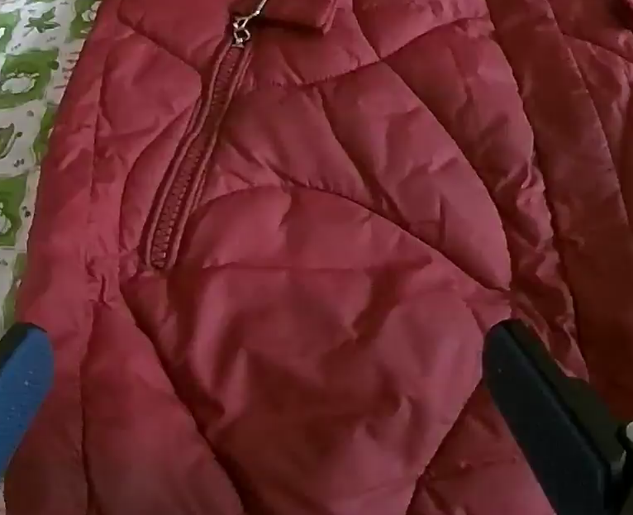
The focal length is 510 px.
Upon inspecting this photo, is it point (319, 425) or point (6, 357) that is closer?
point (6, 357)

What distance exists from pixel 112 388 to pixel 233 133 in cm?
13.0

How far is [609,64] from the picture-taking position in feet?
0.832

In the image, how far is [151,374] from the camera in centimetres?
17.8

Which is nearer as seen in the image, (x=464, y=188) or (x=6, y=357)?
(x=6, y=357)

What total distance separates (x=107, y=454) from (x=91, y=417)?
0.014m

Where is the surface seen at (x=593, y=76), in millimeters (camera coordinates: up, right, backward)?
(97, 164, -251)

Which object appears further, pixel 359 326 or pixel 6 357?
pixel 359 326

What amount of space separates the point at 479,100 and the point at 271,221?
126 millimetres

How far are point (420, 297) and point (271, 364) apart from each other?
68 millimetres

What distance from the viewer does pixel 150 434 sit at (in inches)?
6.45

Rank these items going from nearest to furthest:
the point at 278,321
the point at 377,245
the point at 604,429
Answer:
1. the point at 604,429
2. the point at 278,321
3. the point at 377,245

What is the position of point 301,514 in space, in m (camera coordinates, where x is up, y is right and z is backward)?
(-0.094, -0.003, -0.169)

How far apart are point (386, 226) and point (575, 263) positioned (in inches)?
3.78

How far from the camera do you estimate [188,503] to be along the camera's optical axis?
0.159 meters

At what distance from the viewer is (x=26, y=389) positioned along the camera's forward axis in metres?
0.090

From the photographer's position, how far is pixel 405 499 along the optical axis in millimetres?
181

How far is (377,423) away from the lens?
181 mm

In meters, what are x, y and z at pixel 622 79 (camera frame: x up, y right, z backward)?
(0.095, 0.184, -0.249)

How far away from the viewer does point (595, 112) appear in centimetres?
24.3

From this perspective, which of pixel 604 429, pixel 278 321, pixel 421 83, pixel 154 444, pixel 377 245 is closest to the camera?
pixel 604 429

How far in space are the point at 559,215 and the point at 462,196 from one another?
5.3cm

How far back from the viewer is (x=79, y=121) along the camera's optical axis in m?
0.219
